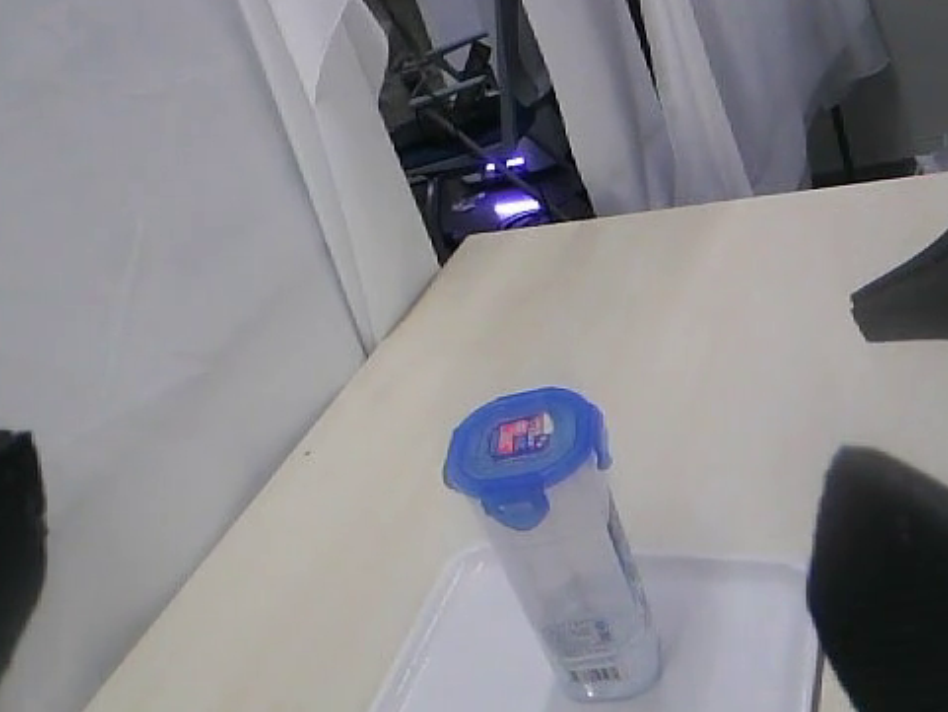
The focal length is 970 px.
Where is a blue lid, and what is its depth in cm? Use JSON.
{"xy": [529, 440], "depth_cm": 50.3}
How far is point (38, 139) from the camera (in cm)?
74.8
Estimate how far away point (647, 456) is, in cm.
75.0
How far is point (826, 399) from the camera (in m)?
0.73
